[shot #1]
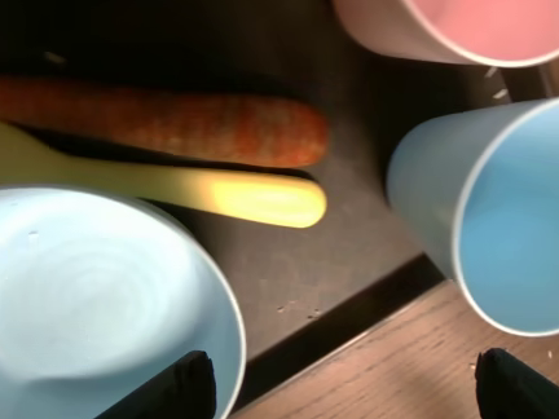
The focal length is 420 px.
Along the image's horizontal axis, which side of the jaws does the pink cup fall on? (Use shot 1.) right
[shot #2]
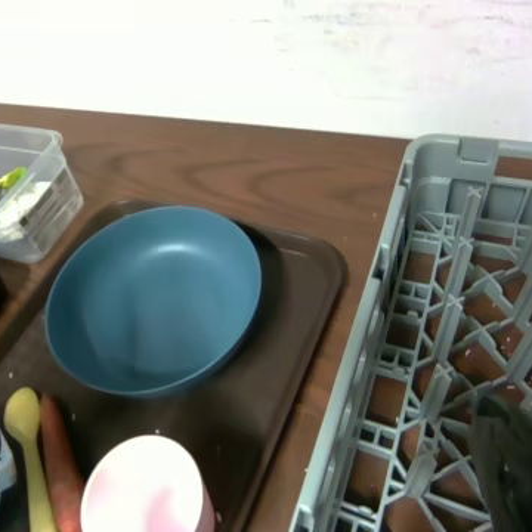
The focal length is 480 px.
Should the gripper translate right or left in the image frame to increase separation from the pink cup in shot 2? right
